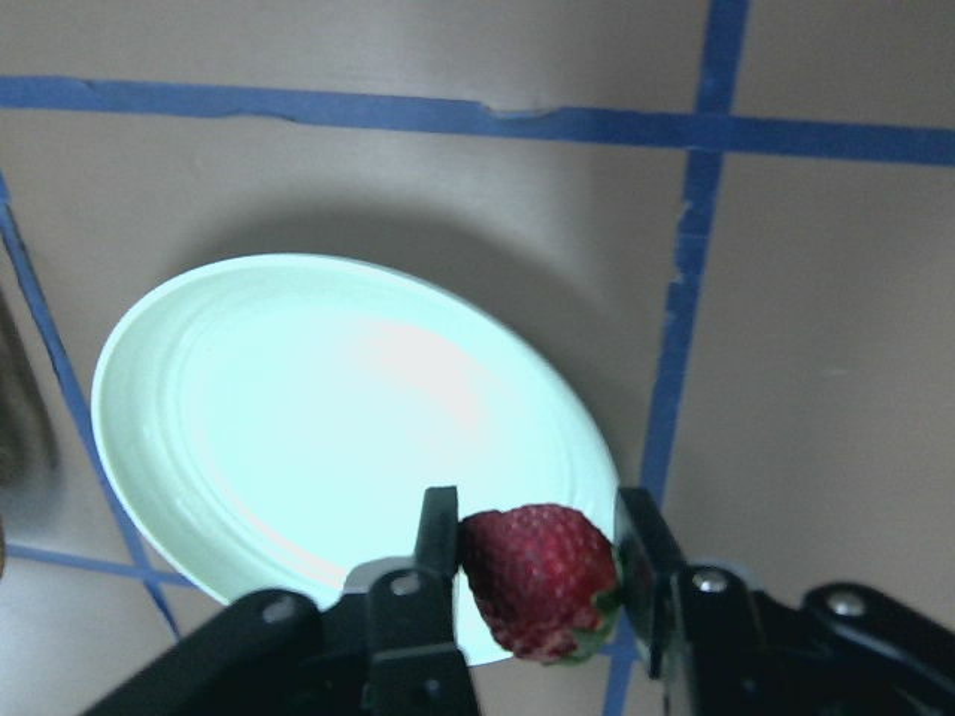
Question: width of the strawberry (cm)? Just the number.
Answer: 2.8

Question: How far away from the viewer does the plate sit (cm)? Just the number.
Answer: 26.3

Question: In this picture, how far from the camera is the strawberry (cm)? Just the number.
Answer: 13.1

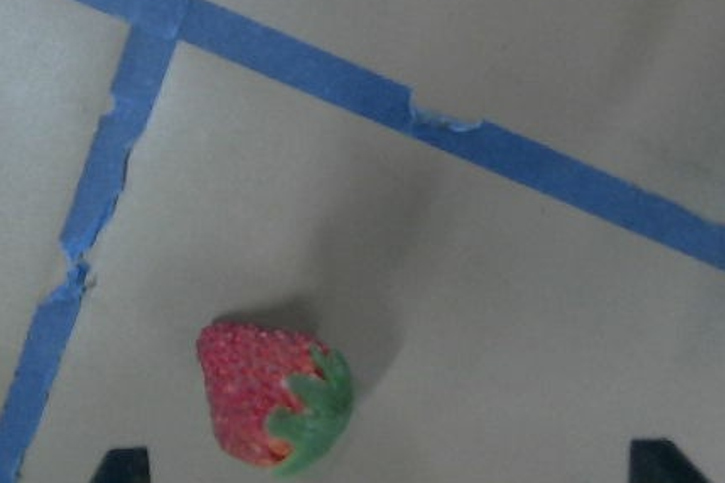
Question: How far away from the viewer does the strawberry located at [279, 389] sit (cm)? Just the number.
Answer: 16.3

